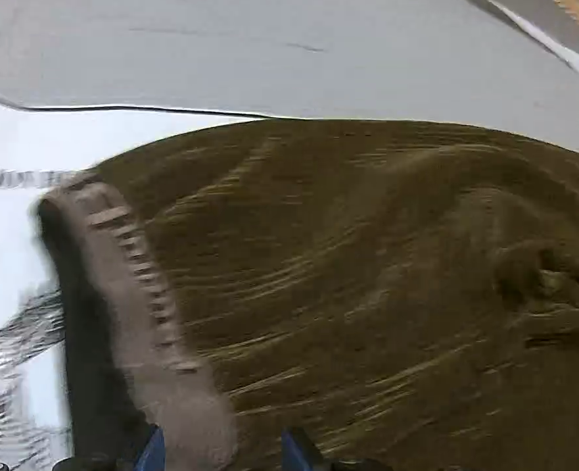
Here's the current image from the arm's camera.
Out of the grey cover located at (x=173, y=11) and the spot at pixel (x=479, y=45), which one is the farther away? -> The spot at pixel (x=479, y=45)
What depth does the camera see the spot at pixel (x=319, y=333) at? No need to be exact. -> 26 cm
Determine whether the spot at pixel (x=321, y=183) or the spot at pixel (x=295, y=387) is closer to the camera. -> The spot at pixel (x=295, y=387)
